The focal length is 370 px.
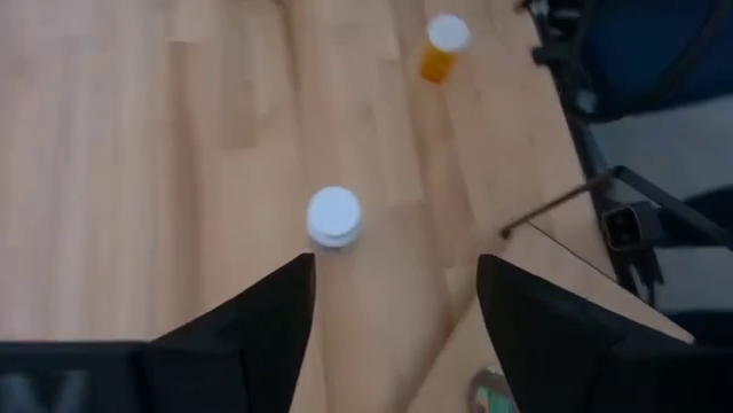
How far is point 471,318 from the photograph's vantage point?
1.142 ft

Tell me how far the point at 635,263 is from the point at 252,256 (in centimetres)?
41.0

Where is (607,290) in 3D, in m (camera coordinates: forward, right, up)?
(0.364, 0.236, -0.080)

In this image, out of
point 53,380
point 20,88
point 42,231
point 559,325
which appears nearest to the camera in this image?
point 53,380

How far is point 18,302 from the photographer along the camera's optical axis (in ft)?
1.179

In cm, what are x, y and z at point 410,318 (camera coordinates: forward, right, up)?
(38.5, 4.3, -11.3)

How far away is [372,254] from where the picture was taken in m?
0.401

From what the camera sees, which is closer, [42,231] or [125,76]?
[42,231]

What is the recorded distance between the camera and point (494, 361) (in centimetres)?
33.7

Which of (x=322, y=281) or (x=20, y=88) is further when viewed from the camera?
(x=20, y=88)

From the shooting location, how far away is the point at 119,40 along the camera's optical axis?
449 millimetres

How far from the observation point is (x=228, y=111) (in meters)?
0.434

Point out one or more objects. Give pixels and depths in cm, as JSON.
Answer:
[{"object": "loose white-capped bottle", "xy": [332, 216], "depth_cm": 31.4}]

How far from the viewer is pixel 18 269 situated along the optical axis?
368 millimetres

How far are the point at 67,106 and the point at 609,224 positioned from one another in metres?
0.630

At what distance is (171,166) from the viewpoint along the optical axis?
0.410 meters

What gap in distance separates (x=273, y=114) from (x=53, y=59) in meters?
0.269

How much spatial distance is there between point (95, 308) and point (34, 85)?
273 millimetres
